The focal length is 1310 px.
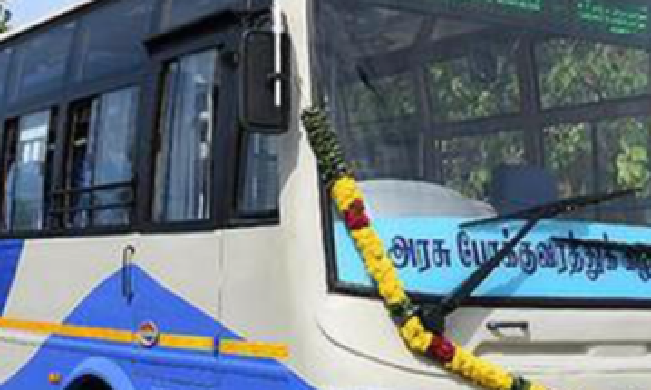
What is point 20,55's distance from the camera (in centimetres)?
781

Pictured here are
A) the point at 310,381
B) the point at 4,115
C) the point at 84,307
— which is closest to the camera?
the point at 310,381

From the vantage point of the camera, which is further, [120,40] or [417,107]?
[120,40]

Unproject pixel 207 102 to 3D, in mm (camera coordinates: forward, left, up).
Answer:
(5607, 505, 396)

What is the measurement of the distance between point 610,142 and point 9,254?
3511mm

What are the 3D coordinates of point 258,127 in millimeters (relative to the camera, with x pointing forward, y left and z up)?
(4838, 248, 248)

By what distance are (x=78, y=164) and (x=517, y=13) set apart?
2508 millimetres

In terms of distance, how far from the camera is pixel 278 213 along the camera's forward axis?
501 centimetres

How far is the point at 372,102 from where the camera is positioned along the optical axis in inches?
200

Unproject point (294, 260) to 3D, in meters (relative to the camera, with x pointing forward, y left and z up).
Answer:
(4.85, 0.11, -0.24)

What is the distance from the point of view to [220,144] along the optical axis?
17.8 ft

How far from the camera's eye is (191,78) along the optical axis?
5769 mm

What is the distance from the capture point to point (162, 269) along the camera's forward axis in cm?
578

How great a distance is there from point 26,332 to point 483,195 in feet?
9.98

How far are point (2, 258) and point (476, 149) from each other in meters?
3.38

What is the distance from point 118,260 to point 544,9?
2.26 m

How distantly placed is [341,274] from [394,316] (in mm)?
251

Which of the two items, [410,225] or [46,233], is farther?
[46,233]

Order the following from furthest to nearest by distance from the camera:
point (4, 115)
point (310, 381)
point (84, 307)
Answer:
point (4, 115)
point (84, 307)
point (310, 381)

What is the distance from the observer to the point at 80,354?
6.43 metres

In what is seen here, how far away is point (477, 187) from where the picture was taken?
17.0 ft

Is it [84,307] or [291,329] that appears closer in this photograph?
[291,329]

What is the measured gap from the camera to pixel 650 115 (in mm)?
5784
